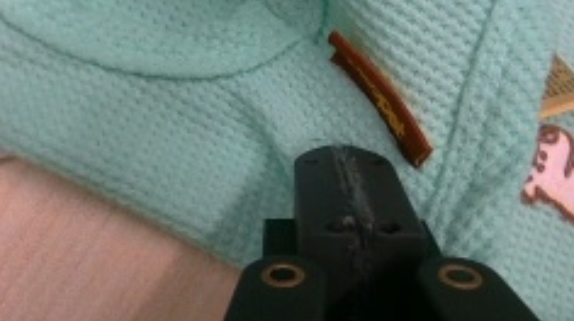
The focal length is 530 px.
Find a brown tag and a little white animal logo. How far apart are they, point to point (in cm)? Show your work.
Brown tag: pixel (361, 69), depth ≈ 10.0 cm
Little white animal logo: pixel (570, 186), depth ≈ 12.4 cm
Difference across the image ≈ 5.7 cm
Depth difference = 12.4 - 10.0 = 2.4 cm
Distance = sqrt(difference across the image^2 + depth difference^2) = sqrt(5.7^2 + 2.4^2) = 6.2 cm
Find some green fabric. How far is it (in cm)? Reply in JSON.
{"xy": [86, 13], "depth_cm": 12.1}
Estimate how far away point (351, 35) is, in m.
0.10
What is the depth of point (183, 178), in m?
0.11
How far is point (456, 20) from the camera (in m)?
0.10
